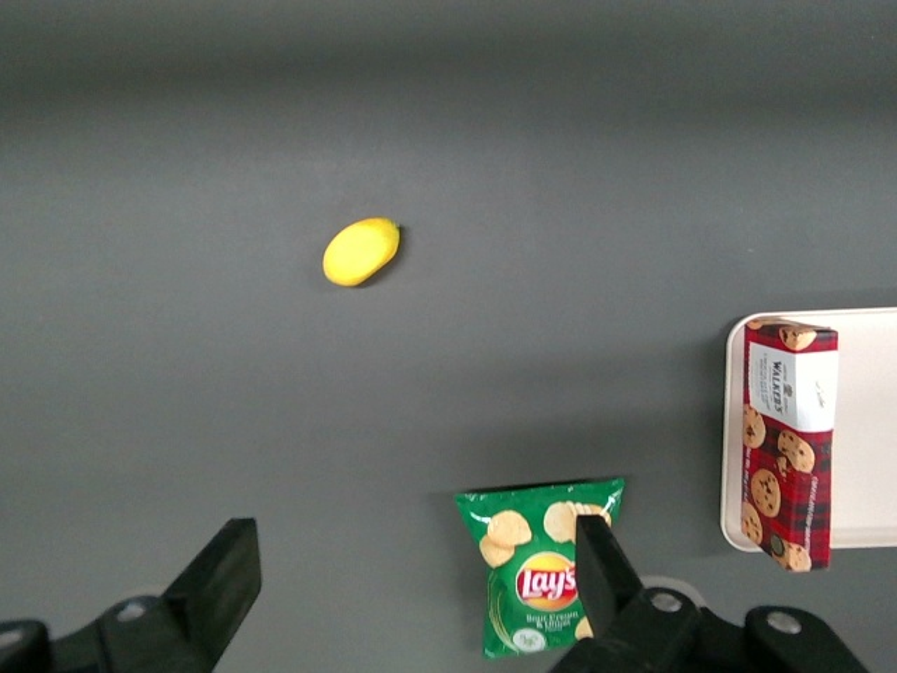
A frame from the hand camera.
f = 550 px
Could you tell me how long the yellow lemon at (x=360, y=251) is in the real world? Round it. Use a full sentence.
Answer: A ruler laid along the yellow lemon at (x=360, y=251) would read about 0.09 m.
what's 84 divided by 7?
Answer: 84 divided by 7 is 12.
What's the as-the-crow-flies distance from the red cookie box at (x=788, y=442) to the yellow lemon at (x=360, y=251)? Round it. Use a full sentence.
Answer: Measured point to point, the red cookie box at (x=788, y=442) and the yellow lemon at (x=360, y=251) are 0.43 m apart.
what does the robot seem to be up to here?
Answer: sorting groceries, maybe into a tray
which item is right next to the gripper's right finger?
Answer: the green bag of chips
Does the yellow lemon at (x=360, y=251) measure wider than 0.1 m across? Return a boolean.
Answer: False
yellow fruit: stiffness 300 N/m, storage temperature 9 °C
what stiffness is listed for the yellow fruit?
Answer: 300 N/m
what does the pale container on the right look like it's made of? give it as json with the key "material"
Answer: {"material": "plastic"}
